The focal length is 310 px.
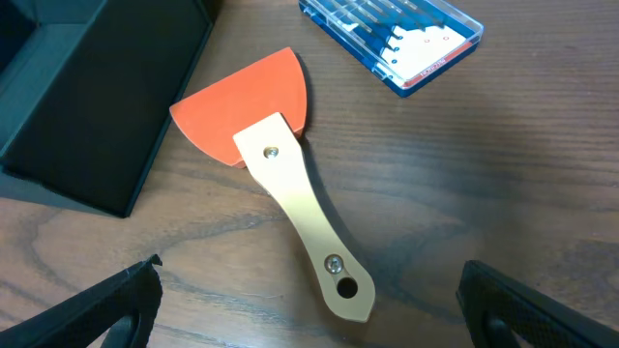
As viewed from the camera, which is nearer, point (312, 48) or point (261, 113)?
point (261, 113)

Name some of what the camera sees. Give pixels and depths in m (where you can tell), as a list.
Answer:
- blue clear-lidded case [397,35]
- scraper [289,193]: 0.177 m

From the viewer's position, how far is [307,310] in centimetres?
16.4

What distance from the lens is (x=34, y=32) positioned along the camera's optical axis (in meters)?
0.310

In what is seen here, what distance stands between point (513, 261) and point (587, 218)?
0.148 feet

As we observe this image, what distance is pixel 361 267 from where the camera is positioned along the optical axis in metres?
0.154

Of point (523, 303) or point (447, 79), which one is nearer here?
point (523, 303)

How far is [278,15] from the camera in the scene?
26.3cm

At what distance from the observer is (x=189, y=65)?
0.250 metres

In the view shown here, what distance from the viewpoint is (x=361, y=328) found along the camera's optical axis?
0.156 m

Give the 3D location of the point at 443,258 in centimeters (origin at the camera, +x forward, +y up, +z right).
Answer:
(16.3, -4.5, 7.1)

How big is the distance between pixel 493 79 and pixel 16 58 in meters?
0.412

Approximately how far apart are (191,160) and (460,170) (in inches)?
6.80

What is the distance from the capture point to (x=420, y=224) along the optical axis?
172 millimetres

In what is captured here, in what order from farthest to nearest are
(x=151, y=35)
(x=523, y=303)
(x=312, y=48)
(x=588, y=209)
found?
(x=312, y=48)
(x=151, y=35)
(x=588, y=209)
(x=523, y=303)

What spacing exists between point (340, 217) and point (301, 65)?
0.121 m

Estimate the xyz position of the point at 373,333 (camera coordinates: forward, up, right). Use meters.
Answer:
(0.154, -0.080, 0.033)

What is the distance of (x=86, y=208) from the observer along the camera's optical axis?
18.9 cm
